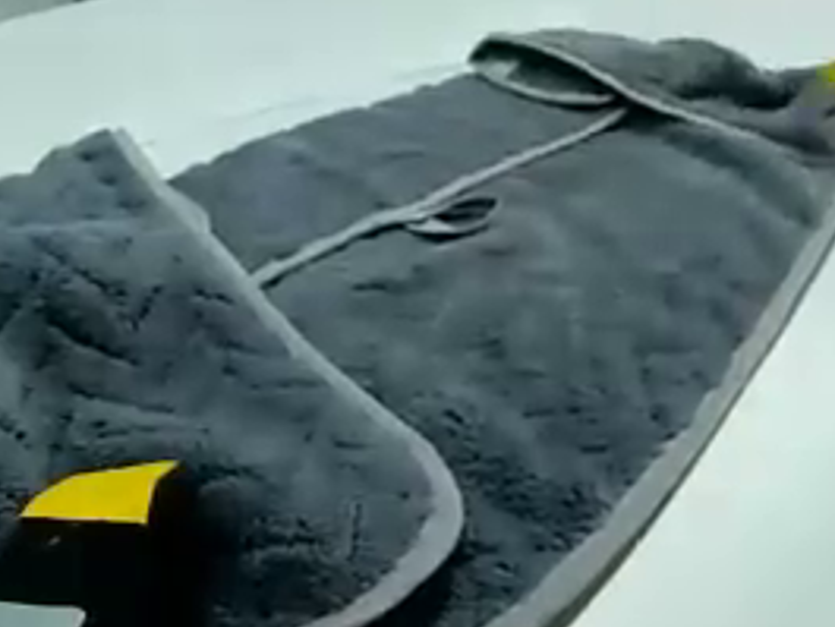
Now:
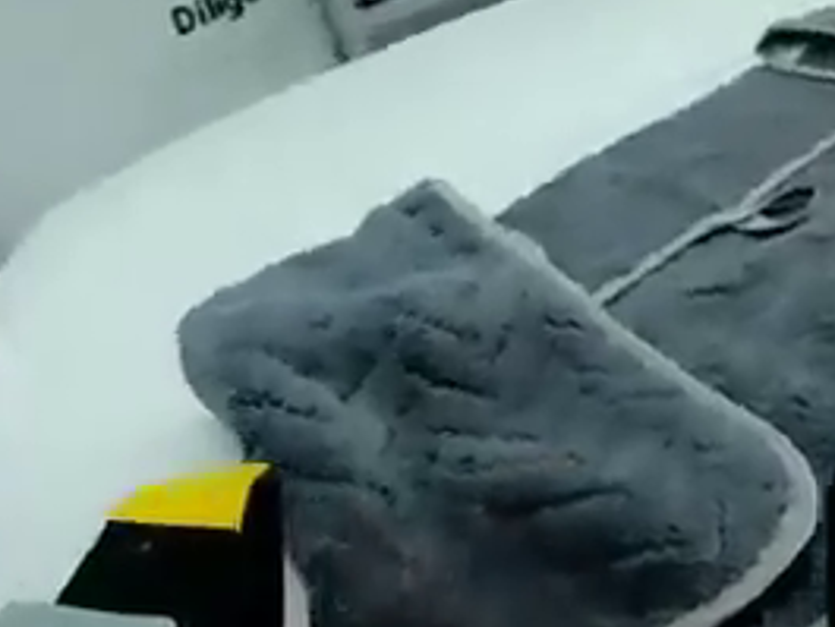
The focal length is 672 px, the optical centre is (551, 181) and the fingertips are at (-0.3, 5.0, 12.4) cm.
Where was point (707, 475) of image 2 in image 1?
[342, 473]
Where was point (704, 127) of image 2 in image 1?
[400, 123]
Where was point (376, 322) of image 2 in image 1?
[24, 263]
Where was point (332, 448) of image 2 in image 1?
out of view
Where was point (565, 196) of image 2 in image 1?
[243, 169]
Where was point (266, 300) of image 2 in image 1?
out of view
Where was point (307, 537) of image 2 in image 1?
out of view
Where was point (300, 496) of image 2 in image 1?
out of view
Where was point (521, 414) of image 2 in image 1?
[160, 384]
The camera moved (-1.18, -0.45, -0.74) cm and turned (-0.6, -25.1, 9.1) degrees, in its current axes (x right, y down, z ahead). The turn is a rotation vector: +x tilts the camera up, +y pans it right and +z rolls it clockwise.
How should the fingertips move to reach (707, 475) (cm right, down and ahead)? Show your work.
In image 1: (342, 473)
Lens distortion: too large to triangulate
Depth ≈ 14.9 cm
Right of the camera ≈ 3.8 cm
Down from the camera ≈ 7.1 cm
Offset = (right, down, depth) − fingertips = (3.8, 7.1, 14.9) − (-0.3, 5.0, 12.4) = (4.1, 2.1, 2.5) cm
Is that point where the fingertips would close? no
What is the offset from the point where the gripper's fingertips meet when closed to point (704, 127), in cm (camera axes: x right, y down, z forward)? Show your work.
In image 1: (400, 123)
Lens distortion: too large to triangulate
Depth ≈ 34.3 cm
Right of the camera = (x − centre x) × depth / focal length = (704 − 551) × 34.3 / 672 = 7.8 cm
Down from the camera = (y − centre y) × depth / focal length = (127 − 181) × 34.3 / 672 = -2.8 cm
Offset = (right, down, depth) − fingertips = (7.8, -2.8, 34.3) − (-0.3, 5.0, 12.4) = (8.1, -7.8, 21.9) cm
Is that point where the fingertips would close? no
